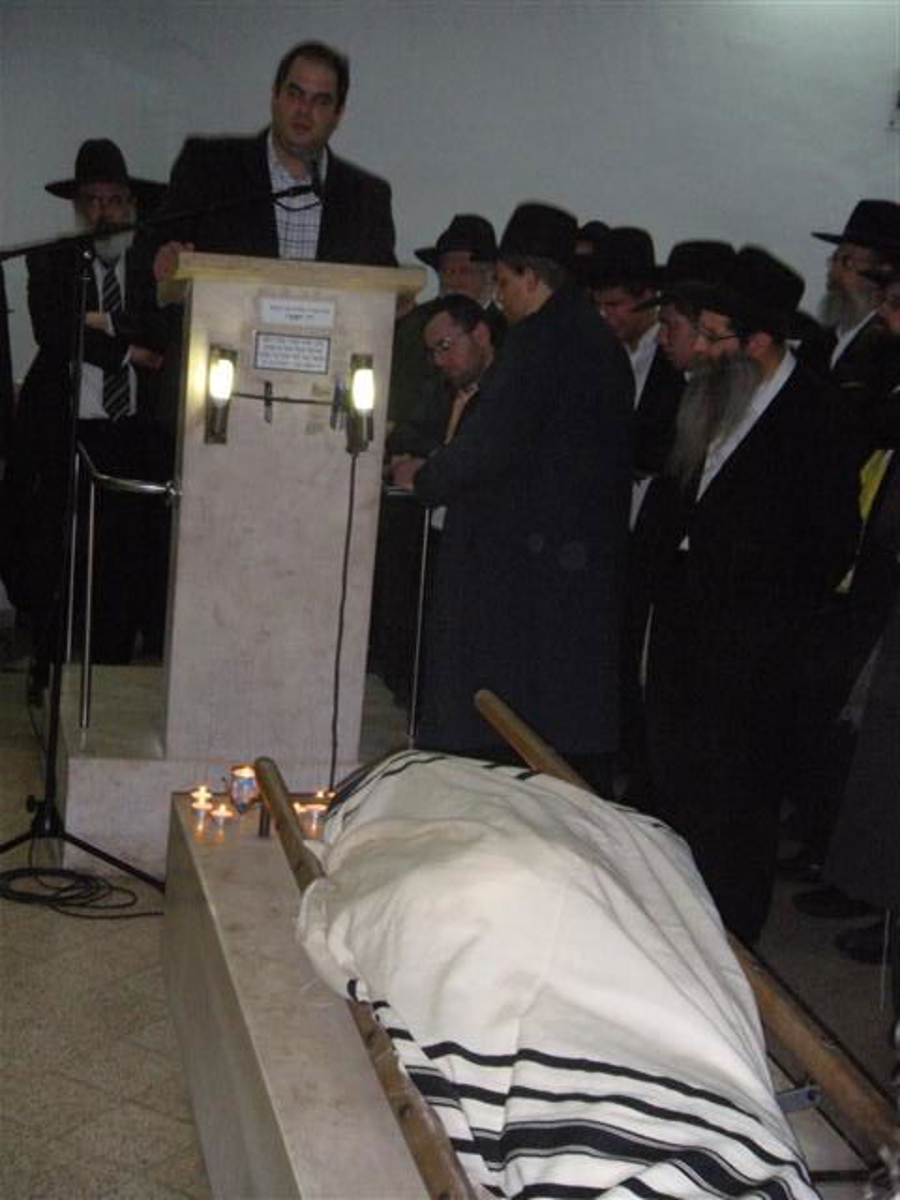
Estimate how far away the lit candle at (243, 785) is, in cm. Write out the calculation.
Opposite edges: (241, 764), (244, 811)
Physical size ≈ 10.9 cm
Size in the image = √((244 − 241)² + (811 − 764)²) = 47 px
Focal length ≈ 2110 px
Distance from the camera = focal length × physical size / size in the image = 2110 × 10.9 / 47 = 489.3 cm
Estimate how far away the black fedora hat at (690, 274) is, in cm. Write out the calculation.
Opposite edges: (638, 309), (732, 246)
Physical size ≈ 27.4 cm
Size in the image = √((732 − 638)² + (309 − 246)²) = 113 px
Distance from the camera = focal length × physical size / size in the image = 2110 × 27.4 / 113 = 511.6 cm
